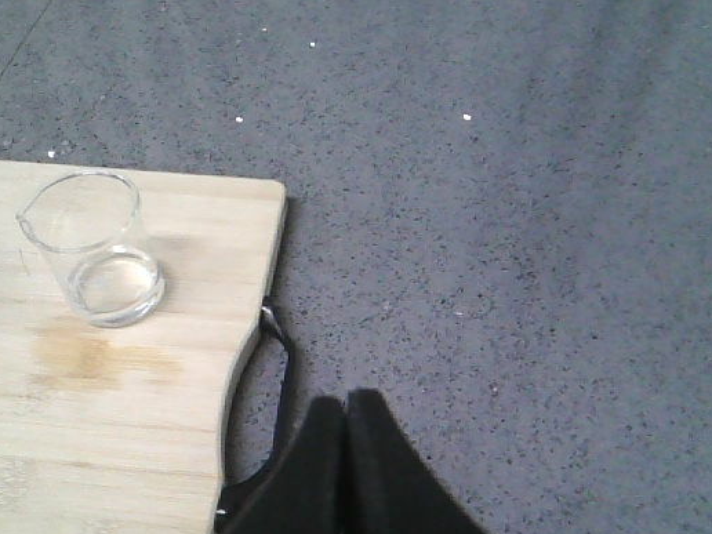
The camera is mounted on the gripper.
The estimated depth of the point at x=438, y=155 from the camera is 0.43 metres.
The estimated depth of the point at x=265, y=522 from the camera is 0.08 metres.
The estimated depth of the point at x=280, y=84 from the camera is 0.48 metres.
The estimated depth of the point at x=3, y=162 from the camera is 0.40 metres.
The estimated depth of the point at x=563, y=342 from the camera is 0.34 metres.
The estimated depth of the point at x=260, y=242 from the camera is 0.36 metres.
